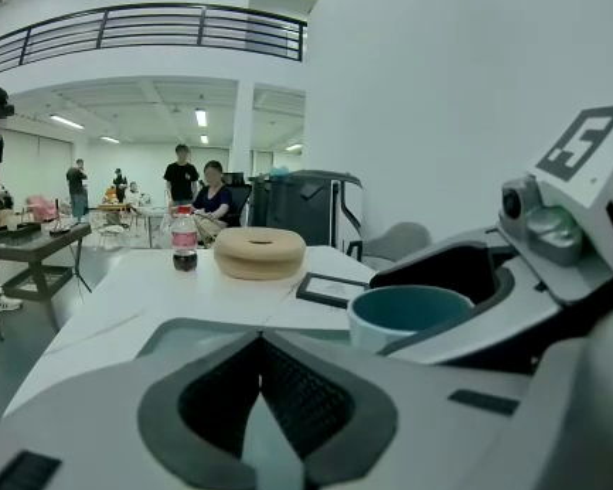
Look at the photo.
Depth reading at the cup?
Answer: Around 17.0 cm.
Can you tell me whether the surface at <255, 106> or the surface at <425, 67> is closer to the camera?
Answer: The surface at <425, 67> is nearer.
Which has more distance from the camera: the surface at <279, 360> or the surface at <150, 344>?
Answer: I think the surface at <150, 344>.
